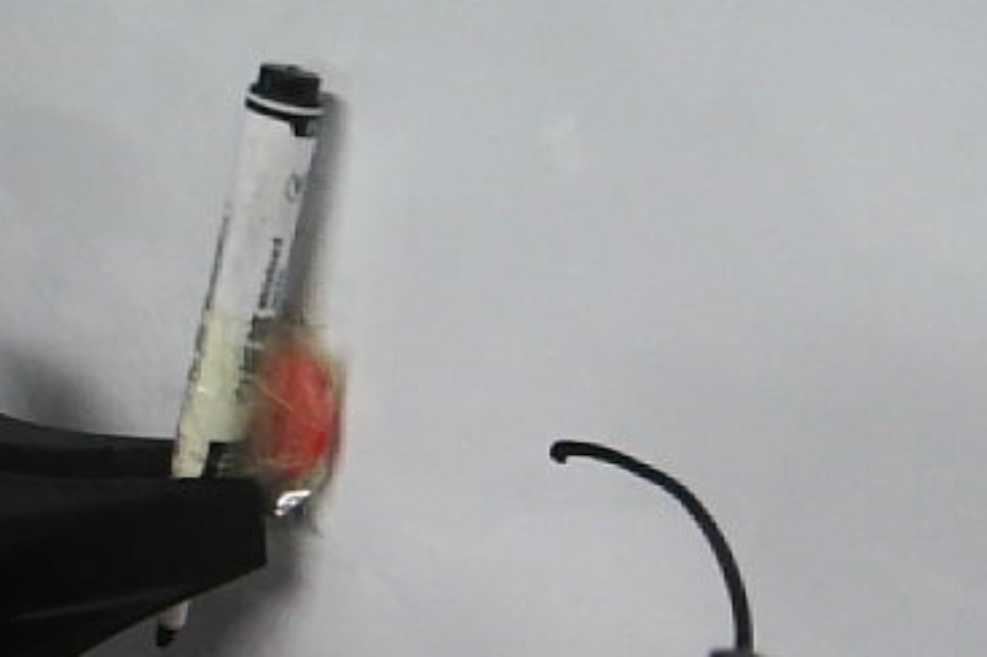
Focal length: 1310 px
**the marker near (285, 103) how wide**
about 1.5 centimetres

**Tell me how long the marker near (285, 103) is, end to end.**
about 8.9 centimetres

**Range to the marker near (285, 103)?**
about 25.6 centimetres

